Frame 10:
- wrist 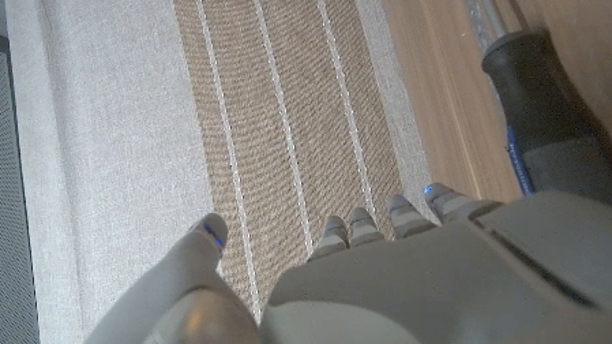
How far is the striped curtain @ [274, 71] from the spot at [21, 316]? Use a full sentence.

distance from the striped curtain @ [274, 71] to the spot at [21, 316] is roughly 118.2 centimetres

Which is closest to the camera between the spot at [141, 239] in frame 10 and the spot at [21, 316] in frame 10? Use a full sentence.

Between the spot at [141, 239] in frame 10 and the spot at [21, 316] in frame 10, the one more in the foreground is the spot at [141, 239] in frame 10.

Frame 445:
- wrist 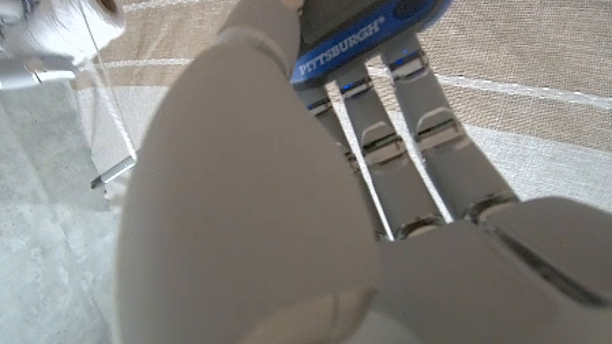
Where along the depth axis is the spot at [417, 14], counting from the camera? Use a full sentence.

Along the camera's viewing axis, the spot at [417, 14] is 10.7 centimetres out.

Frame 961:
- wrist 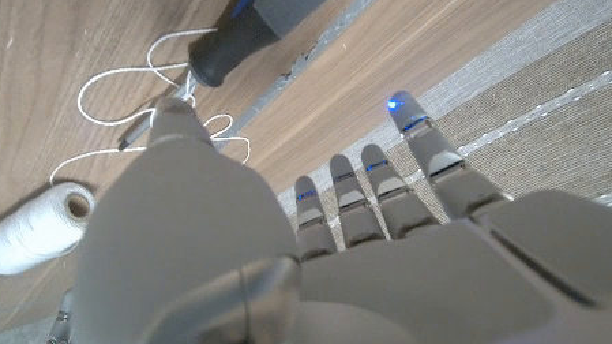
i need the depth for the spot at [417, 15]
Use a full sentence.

From the lens, the spot at [417, 15] is about 28.6 centimetres away.

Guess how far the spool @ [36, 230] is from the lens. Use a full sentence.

In this image, the depth of the spool @ [36, 230] is roughly 25.8 centimetres.

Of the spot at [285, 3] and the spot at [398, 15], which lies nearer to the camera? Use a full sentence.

Between the spot at [285, 3] and the spot at [398, 15], the one closer to the camera is the spot at [285, 3].

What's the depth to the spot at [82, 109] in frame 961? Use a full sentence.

The z-distance from the camera to the spot at [82, 109] in frame 961 is 20.1 centimetres.

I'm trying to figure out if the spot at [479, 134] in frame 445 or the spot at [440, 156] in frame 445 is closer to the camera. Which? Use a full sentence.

Looking at the spot at [479, 134] in frame 445 and the spot at [440, 156] in frame 445, the camera sits closer to the spot at [440, 156] in frame 445.

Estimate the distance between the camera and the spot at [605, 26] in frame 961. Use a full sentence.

The camera sees the spot at [605, 26] in frame 961 at a depth of 36.1 centimetres.

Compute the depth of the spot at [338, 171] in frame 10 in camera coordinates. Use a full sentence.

Along the camera's viewing axis, the spot at [338, 171] in frame 10 is 50.1 centimetres out.

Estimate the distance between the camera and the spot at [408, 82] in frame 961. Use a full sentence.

The spot at [408, 82] in frame 961 appears at a camera distance of 40.2 centimetres.

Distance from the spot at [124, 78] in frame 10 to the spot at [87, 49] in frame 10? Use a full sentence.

The spot at [87, 49] in frame 10 and the spot at [124, 78] in frame 10 sit about 11.1 centimetres from each other.

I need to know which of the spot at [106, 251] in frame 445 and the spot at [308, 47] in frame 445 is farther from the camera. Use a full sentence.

Of the spot at [106, 251] in frame 445 and the spot at [308, 47] in frame 445, the one with the larger depth is the spot at [106, 251] in frame 445.

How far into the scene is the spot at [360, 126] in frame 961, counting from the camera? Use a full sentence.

Along the camera's viewing axis, the spot at [360, 126] in frame 961 is 46.0 centimetres out.

